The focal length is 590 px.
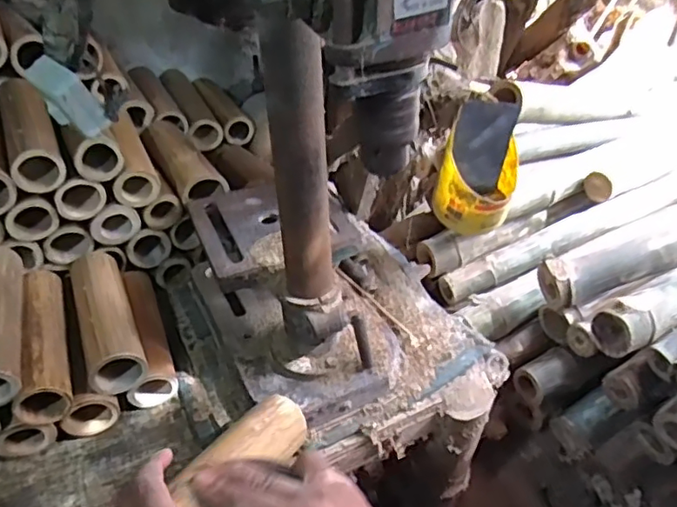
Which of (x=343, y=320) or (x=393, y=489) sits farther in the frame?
(x=393, y=489)

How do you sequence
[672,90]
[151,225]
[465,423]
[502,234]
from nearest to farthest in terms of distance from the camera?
[465,423] → [151,225] → [502,234] → [672,90]

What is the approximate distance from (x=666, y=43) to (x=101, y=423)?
194.9 cm

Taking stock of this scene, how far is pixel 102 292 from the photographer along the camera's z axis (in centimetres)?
63.9

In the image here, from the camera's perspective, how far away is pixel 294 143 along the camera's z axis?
47.4cm

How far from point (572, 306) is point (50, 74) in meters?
0.694

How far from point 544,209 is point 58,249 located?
682 mm

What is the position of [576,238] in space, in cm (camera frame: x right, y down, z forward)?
(36.2, -2.2, 90.2)

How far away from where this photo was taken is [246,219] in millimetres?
681

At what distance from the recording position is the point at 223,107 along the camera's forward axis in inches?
36.75

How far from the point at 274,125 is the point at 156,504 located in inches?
11.54

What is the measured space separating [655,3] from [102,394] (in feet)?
6.394

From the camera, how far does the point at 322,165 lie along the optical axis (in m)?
0.496

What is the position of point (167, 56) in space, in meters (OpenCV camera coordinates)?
(-0.278, -0.321, 0.962)

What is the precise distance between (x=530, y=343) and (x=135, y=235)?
56.3 cm

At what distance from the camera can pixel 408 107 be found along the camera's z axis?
0.348 metres

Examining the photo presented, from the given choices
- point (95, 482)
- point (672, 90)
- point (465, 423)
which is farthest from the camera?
point (672, 90)

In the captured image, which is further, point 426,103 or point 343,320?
point 426,103

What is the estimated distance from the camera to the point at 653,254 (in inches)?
30.12

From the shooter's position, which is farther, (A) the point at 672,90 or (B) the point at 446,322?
(A) the point at 672,90

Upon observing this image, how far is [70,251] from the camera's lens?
69.7cm

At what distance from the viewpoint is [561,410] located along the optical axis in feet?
2.647

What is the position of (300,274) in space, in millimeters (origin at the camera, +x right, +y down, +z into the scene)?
(-36, 20, 553)
